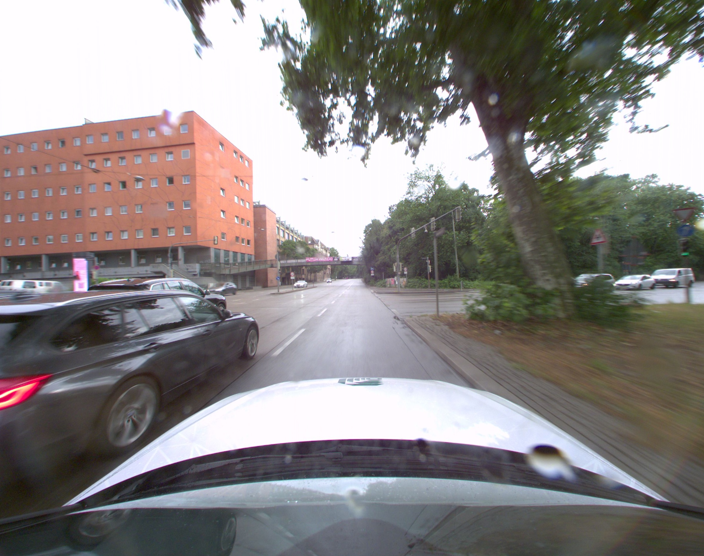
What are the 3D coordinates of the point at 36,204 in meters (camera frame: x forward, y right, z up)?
(46.01, -52.99, 12.23)

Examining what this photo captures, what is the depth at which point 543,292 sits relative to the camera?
7.74m

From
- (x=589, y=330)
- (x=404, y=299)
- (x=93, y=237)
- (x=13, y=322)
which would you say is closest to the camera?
(x=13, y=322)

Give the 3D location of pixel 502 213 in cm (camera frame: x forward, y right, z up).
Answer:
(1005, 571, 242)

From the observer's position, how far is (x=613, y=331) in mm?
6389

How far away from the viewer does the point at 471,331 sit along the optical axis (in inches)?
267

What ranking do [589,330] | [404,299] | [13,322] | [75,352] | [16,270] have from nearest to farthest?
1. [13,322]
2. [75,352]
3. [589,330]
4. [404,299]
5. [16,270]

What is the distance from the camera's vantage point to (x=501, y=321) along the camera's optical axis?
7.73 meters

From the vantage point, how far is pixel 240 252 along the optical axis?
2100 inches

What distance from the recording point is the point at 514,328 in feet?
23.2

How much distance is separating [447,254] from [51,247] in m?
64.0

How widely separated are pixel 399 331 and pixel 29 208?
69.1 m

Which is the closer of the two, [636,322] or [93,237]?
[636,322]

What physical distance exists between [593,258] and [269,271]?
62592 mm

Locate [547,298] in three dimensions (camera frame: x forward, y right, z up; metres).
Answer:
(7.53, 5.53, -0.56)

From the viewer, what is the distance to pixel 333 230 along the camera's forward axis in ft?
131

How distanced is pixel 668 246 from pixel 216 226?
77.4 meters

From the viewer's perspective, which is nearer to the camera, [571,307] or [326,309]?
[571,307]

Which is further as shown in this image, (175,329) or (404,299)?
(404,299)

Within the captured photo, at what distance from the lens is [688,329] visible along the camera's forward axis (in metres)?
6.30

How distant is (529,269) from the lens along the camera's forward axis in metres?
8.10

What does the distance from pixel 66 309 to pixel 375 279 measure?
152ft

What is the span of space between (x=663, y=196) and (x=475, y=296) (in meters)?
67.7
